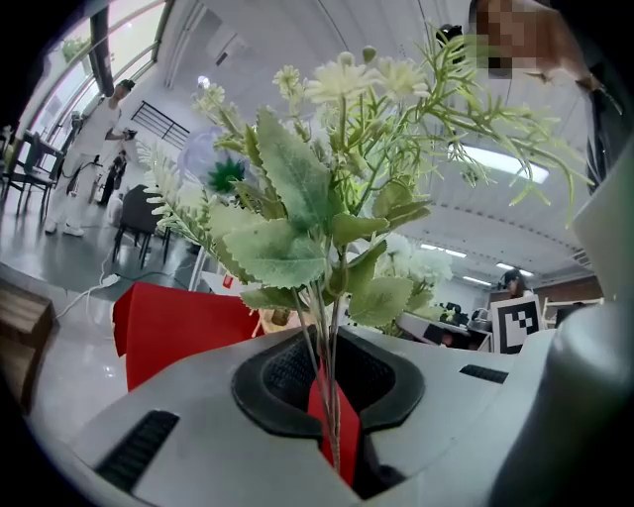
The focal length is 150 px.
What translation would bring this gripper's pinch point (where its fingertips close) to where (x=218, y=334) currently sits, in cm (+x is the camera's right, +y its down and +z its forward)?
(-27.0, 15.8, 20.7)

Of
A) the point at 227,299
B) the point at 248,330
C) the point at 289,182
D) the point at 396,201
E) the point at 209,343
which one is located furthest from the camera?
the point at 227,299

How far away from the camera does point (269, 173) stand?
8.1cm

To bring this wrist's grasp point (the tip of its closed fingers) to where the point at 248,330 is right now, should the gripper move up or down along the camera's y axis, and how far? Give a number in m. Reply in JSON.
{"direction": "down", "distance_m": 0.181}

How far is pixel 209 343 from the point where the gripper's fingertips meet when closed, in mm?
345

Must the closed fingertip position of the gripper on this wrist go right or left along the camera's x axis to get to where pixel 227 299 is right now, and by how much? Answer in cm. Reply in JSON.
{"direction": "left", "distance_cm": 38.0}

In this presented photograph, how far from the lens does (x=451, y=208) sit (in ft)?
7.255

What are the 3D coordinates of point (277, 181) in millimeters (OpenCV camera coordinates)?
(-25, -43, 83)

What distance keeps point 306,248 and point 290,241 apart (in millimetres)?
11

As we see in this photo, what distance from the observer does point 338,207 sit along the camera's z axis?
0.097 metres

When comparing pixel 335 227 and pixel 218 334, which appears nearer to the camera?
pixel 335 227

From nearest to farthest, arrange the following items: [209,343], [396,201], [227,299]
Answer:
1. [396,201]
2. [209,343]
3. [227,299]

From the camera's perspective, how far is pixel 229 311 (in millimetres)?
455

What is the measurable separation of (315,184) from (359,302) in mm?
89

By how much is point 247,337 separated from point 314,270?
0.401 metres

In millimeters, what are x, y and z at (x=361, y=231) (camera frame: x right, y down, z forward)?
(27, -14, 95)

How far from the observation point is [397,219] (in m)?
0.104

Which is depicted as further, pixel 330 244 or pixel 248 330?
pixel 248 330

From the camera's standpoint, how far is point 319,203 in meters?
0.092

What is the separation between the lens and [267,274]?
3.36 inches

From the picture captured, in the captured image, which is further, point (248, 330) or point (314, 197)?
point (248, 330)

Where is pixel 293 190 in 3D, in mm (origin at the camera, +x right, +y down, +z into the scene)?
(-16, -38, 86)

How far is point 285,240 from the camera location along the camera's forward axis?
0.088 m

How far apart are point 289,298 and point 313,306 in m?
0.018

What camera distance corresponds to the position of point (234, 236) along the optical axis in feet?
0.254

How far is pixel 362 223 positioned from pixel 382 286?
5.0 centimetres

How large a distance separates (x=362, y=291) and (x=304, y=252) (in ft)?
0.173
